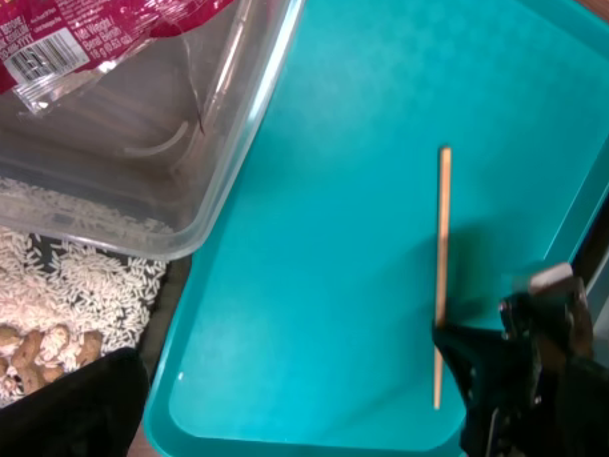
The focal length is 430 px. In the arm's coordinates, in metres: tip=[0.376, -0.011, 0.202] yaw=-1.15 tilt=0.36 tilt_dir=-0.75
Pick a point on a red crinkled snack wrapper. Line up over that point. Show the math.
Red crinkled snack wrapper: at (36, 28)
Going straight down, the gripper lands at: (248, 175)
Gap right in the picture ≈ -0.094 m
Gap up in the picture ≈ 0.082 m
Picture right, in the arm's axes = (cos(yaw), sin(yaw)) = (cos(-1.15), sin(-1.15)) = (0.408, -0.913)
Picture up, in the arm's axes = (-sin(yaw), cos(yaw)) = (0.913, 0.408)
Move = gap right × picture right + gap up × picture up = -0.094 × (0.408, -0.913) + 0.082 × (0.913, 0.408) = (0.037, 0.119) m
Target = tip + move = (0.376, -0.011) + (0.037, 0.119) = (0.413, 0.108) m
Distance to move = √(0.037² + 0.119²) = 0.125 m
Lined up to begin with (within 0.02 m)? 0.125 ≥ 0.02, so no
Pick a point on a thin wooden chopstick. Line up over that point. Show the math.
Thin wooden chopstick: at (445, 176)
Going straight down, the gripper lands at: (248, 175)
Gap right in the picture ≈ 0.145 m
Gap up in the picture ≈ -0.010 m
Picture right, in the arm's axes = (cos(yaw), sin(yaw)) = (cos(-1.15), sin(-1.15)) = (0.408, -0.913)
Picture up, in the arm's axes = (-sin(yaw), cos(yaw)) = (0.913, 0.408)
Move = gap right × picture right + gap up × picture up = 0.145 × (0.408, -0.913) + (-0.010) × (0.913, 0.408) = (0.050, -0.136) m
Target = tip + move = (0.376, -0.011) + (0.050, -0.136) = (0.426, -0.147) m
Distance to move = √(0.050² + (-0.136)²) = 0.145 m
Lined up to begin with (within 0.02 m)? 0.145 ≥ 0.02, so no
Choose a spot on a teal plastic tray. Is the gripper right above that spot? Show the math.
Teal plastic tray: at (468, 63)
Going straight down, the gripper lands at: (248, 175)
Gap right in the picture ≈ 0.156 m
Gap up in the picture ≈ 0.072 m
Picture right, in the arm's axes = (cos(yaw), sin(yaw)) = (cos(-1.15), sin(-1.15)) = (0.408, -0.913)
Picture up, in the arm's axes = (-sin(yaw), cos(yaw)) = (0.913, 0.408)
Move = gap right × picture right + gap up × picture up = 0.156 × (0.408, -0.913) + 0.072 × (0.913, 0.408) = (0.129, -0.113) m
Target = tip + move = (0.376, -0.011) + (0.129, -0.113) = (0.505, -0.124) m
Distance to move = √(0.129² + (-0.113)²) = 0.171 m
Lined up (within 0.02 m)? 0.171 ≥ 0.02, so no
